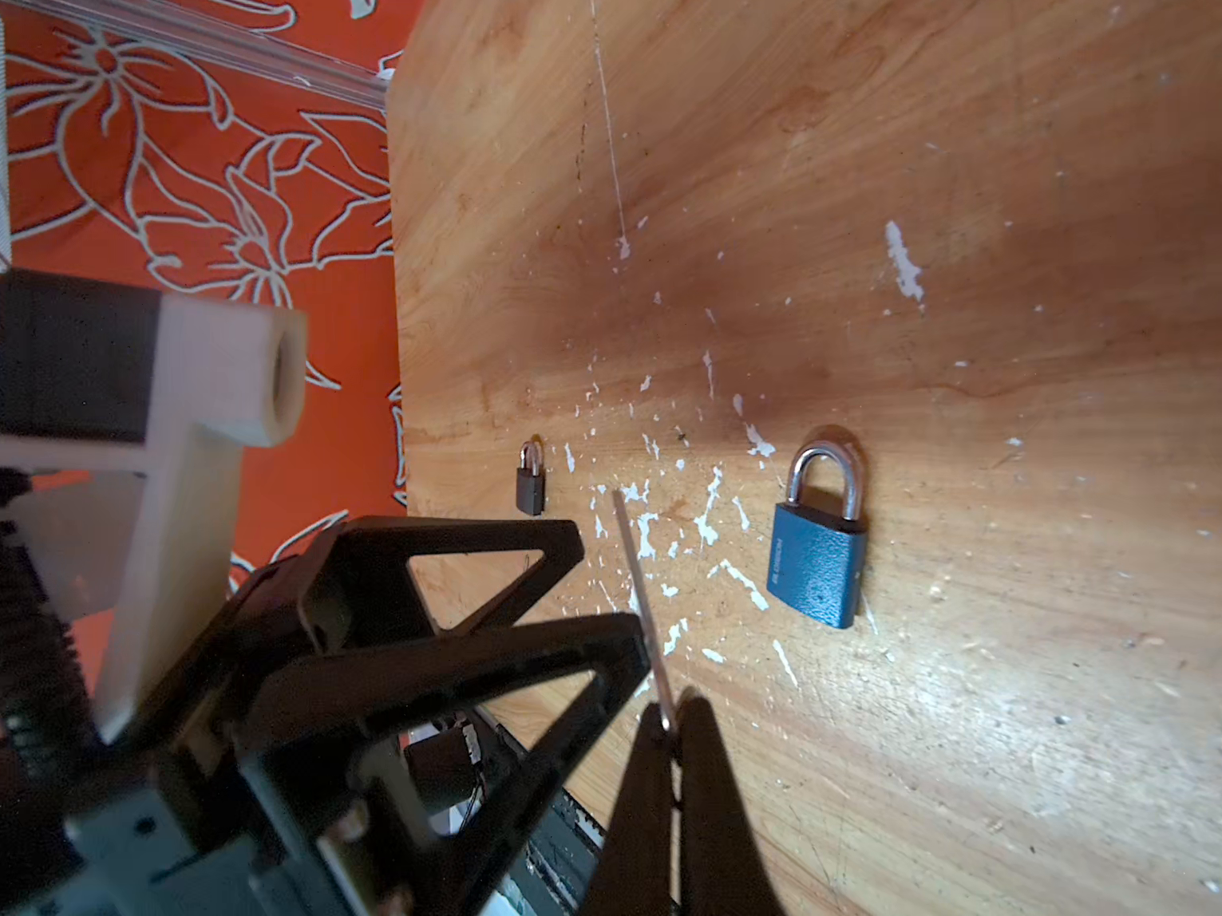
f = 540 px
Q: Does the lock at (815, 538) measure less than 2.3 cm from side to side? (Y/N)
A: N.
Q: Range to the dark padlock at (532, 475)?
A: Approx. 40.9 cm.
